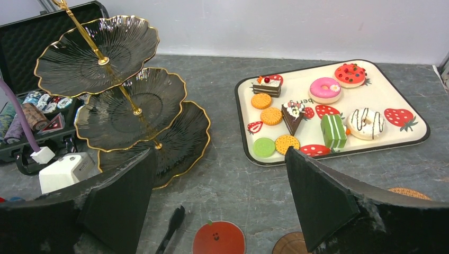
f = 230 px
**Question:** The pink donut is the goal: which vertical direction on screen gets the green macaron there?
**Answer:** Up.

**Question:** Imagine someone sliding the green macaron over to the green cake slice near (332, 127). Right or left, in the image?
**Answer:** Right.

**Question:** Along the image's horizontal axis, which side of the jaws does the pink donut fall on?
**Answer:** Right.

